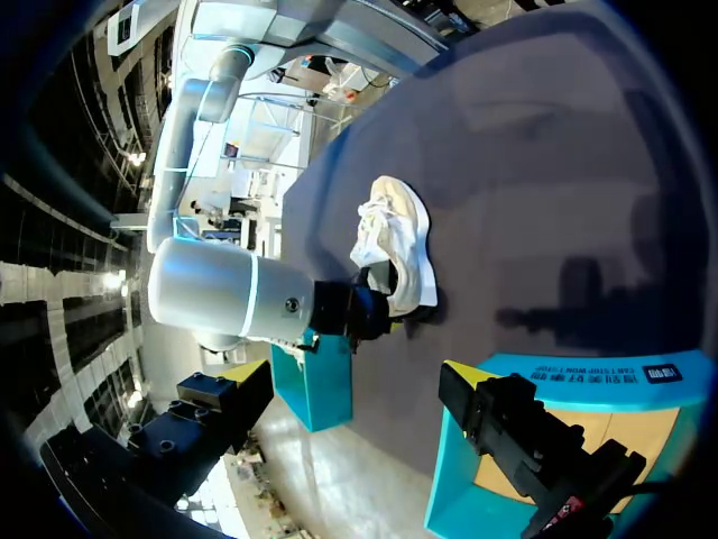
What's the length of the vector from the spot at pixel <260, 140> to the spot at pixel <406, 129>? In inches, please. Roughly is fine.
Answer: 166 inches
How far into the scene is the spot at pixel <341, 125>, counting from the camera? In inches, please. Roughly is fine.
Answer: 88 inches
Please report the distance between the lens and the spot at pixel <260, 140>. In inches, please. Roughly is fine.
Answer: 141 inches
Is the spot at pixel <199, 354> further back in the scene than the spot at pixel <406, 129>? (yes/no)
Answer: yes
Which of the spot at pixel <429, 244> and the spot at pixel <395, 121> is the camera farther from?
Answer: the spot at pixel <395, 121>
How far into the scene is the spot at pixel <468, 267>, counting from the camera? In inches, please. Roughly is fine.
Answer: 14 inches
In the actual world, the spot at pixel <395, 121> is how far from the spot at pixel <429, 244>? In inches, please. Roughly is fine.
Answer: 13 inches
